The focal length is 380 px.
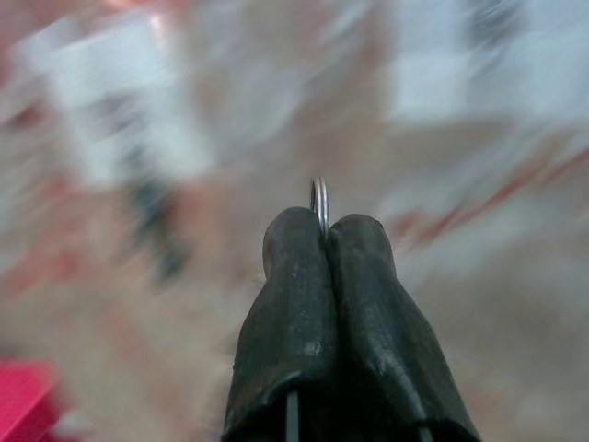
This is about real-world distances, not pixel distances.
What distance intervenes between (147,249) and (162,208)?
0.046 metres

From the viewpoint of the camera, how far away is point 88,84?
263mm

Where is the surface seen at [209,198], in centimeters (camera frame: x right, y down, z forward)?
(-6.5, -1.8, 27.4)

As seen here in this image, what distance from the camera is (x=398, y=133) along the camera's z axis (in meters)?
0.220

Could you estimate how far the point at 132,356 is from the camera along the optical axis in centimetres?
38.6

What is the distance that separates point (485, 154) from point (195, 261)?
22.4 centimetres

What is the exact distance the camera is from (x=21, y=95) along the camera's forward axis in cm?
28.3

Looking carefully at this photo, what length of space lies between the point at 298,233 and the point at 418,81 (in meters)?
0.161

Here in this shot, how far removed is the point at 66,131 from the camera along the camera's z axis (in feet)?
0.938

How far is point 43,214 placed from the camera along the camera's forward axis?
334 mm

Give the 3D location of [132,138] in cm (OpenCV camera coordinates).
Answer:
(-12.1, -6.2, 27.1)

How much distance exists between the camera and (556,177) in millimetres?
205

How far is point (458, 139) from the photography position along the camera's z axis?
0.212 metres

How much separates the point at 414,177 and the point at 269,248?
16.5 centimetres

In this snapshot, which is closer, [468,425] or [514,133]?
[468,425]

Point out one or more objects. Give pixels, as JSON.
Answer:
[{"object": "thin metal key ring", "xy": [319, 198]}]

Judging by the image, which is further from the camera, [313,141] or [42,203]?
[42,203]

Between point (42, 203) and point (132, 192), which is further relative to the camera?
point (42, 203)
